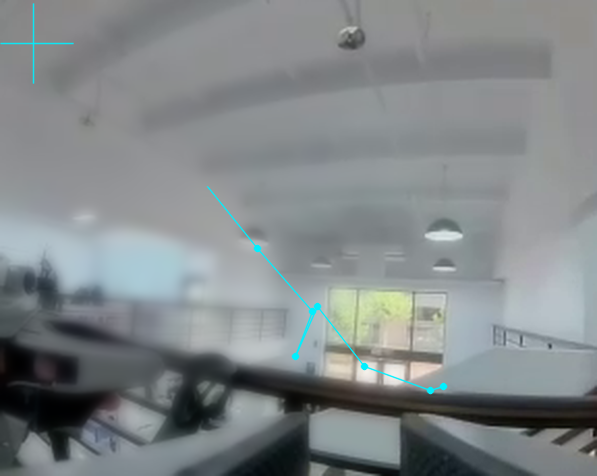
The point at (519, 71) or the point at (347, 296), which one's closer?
the point at (519, 71)
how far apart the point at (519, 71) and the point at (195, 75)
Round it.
about 3.5 meters
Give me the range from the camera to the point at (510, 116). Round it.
about 3.2 meters
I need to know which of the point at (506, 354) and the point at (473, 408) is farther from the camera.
the point at (506, 354)
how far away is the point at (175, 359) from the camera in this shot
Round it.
about 1.0 meters
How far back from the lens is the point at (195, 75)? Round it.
about 3.5 meters
